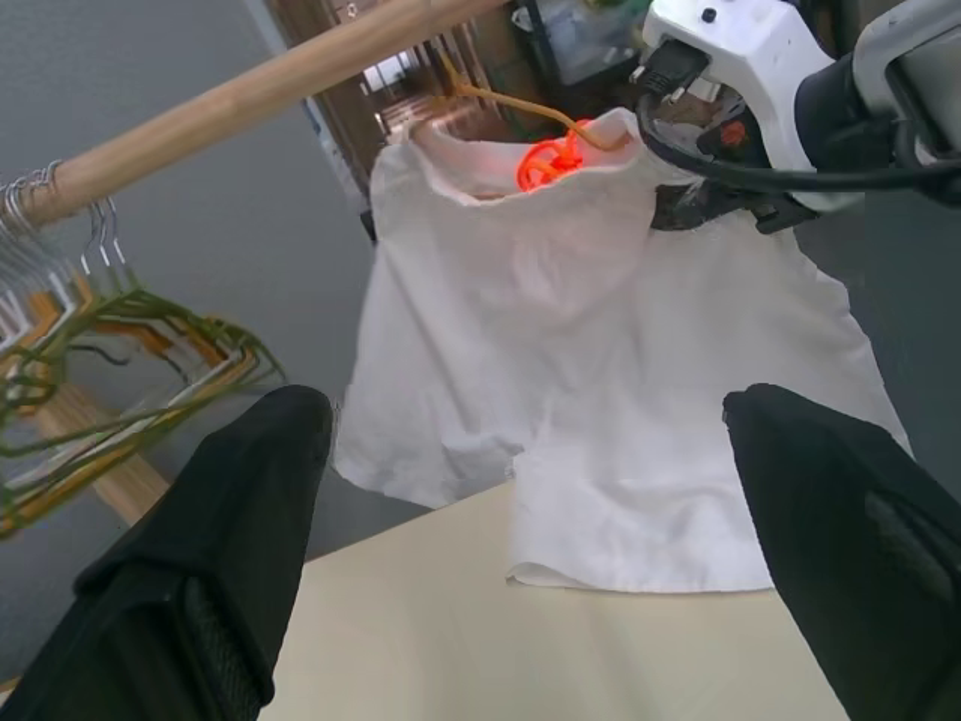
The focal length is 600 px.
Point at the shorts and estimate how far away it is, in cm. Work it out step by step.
Position in the image: (601, 376)
Edge pixels: (363, 317), (885, 387)
Apparent span = sqrt((885 - 363)^2 + (387 - 317)^2) = 527 px
Real span ≈ 35.2 cm
Distance from the camera = focal length * real span / apparent span = 600 * 35.2 / 527 = 40.1 cm
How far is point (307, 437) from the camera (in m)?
0.086
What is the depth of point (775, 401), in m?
0.089
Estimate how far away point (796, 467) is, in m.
0.079
